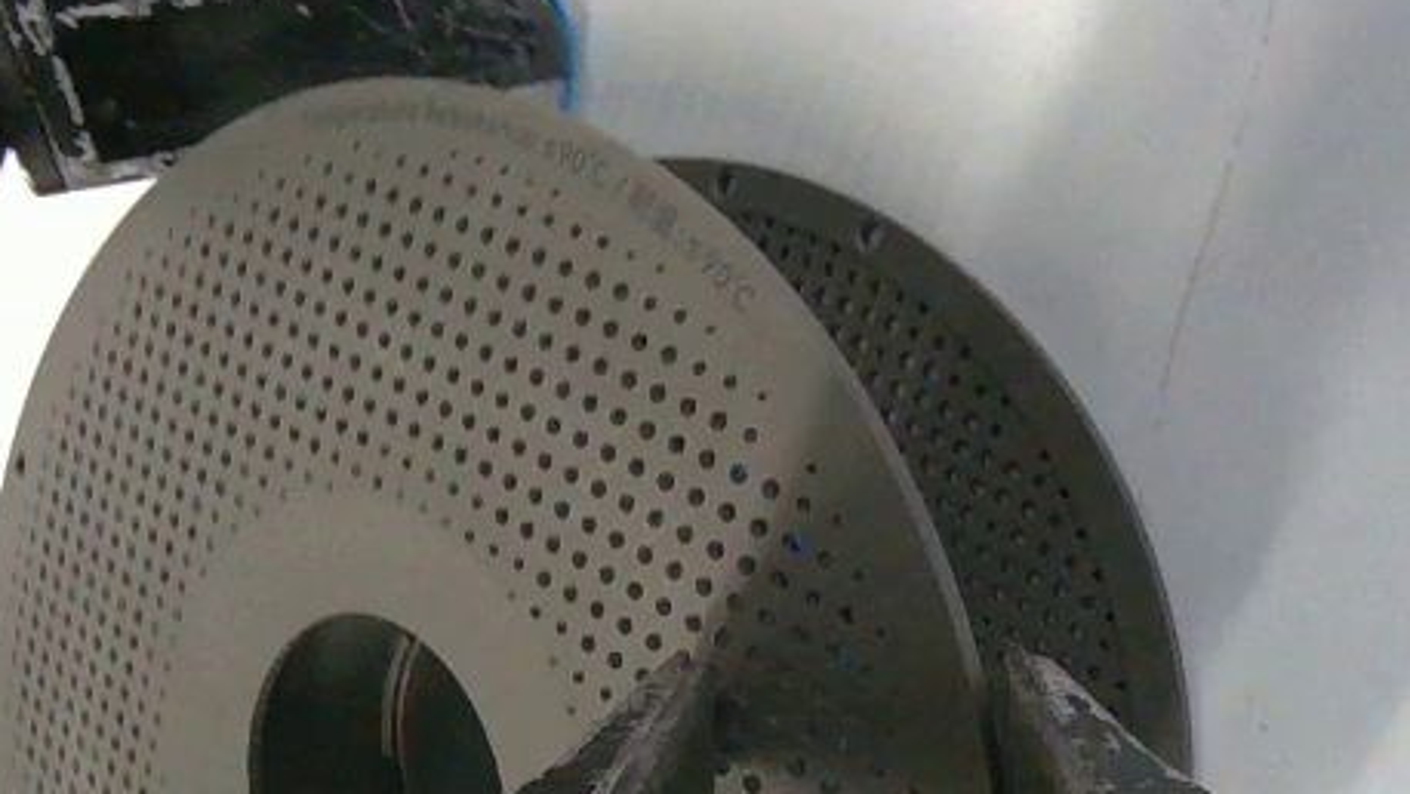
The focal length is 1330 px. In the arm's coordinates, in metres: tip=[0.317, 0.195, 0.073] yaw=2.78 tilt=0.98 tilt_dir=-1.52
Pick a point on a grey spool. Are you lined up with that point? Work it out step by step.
Grey spool: at (444, 398)
Where the gripper would land, going straight down: (855, 681)
Gap right in the image ≈ -0.050 m
Gap up in the image ≈ 0.033 m
Image right, in the arm's axes = (cos(yaw), sin(yaw)) = (cos(2.78), sin(2.78)) = (-0.935, 0.354)
Image up, in the arm's axes = (-sin(yaw), cos(yaw)) = (-0.354, -0.935)
Move = gap right × image right + gap up × image up = -0.050 × (-0.935, 0.354) + 0.033 × (-0.354, -0.935) = (0.035, -0.049) m
New position = tip + move = (0.317, 0.195) + (0.035, -0.049) = (0.352, 0.146) m
Length of the move = √(0.035² + (-0.049)²) = 0.060 m
Lined up (within 0.02 m)? 0.060 ≥ 0.02, so no
